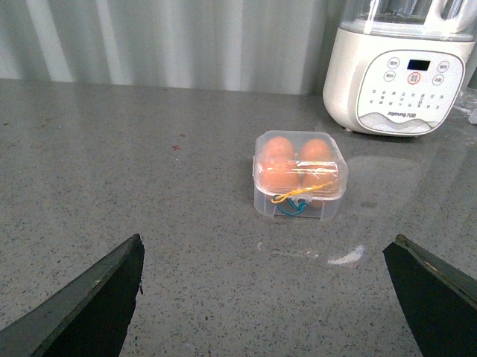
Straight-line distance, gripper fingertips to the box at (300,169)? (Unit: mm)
218 mm.
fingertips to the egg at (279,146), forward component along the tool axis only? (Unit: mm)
245 mm.
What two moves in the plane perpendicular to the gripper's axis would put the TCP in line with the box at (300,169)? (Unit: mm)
57 mm to the right / 73 mm down.
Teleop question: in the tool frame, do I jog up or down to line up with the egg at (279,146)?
Down.
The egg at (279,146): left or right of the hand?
Right.
